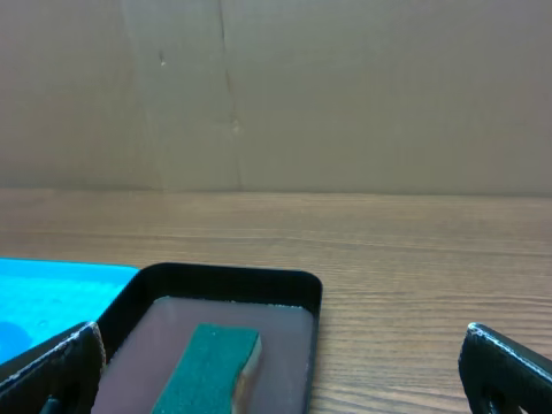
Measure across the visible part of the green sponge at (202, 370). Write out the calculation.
Real size ≈ 5.3 cm
Opposite edges: (178, 363), (246, 385)
Size in the image = sqrt((246 - 178)^2 + (385 - 363)^2) = 71 px
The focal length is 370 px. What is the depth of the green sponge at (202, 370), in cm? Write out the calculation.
Depth = focal length * real size / size in the image = 370 * 5.3 / 71 = 27.6 cm
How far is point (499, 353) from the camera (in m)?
0.078
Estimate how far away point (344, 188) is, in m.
0.630
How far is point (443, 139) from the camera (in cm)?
56.6
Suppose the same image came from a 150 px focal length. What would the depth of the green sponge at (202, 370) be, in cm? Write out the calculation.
Depth = focal length * real size / size in the image = 150 * 5.3 / 71 = 11.2 cm
